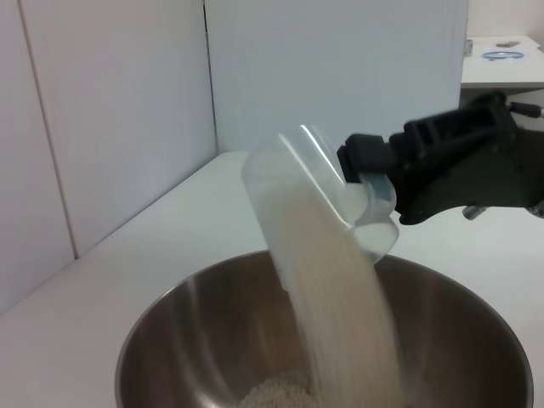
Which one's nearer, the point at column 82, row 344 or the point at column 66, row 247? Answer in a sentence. It looks like the point at column 82, row 344 is nearer.
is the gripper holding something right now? Yes, a clear container.
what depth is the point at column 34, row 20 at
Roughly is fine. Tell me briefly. 49 cm or so.
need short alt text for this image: A black robotic-style gripper pours pale grains from a clear container into a metal bowl.
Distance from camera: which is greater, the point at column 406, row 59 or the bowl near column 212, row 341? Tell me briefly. The point at column 406, row 59, by depth.
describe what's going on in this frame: A black gripper is tipping a clear container so that pale, grainy material pours into a metal bowl. The bowl sits on a white surface with plain light-colored panels behind it. Part of another white surface with a few items on it shows at the top right.
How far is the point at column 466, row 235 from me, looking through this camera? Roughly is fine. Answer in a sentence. It's roughly 58 cm from the lens.
